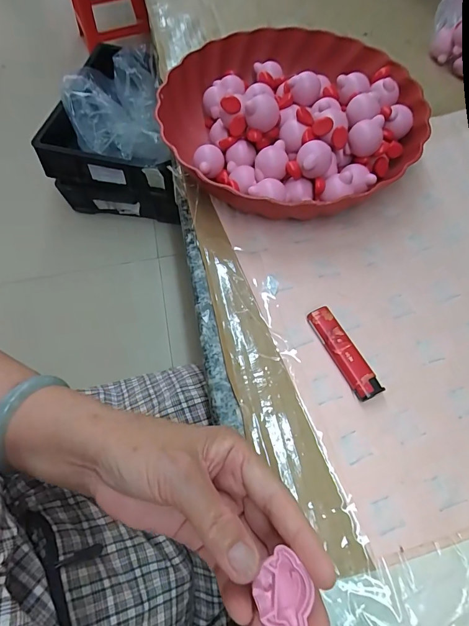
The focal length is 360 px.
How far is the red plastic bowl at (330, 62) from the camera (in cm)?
35.5
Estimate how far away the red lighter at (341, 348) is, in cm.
27.2
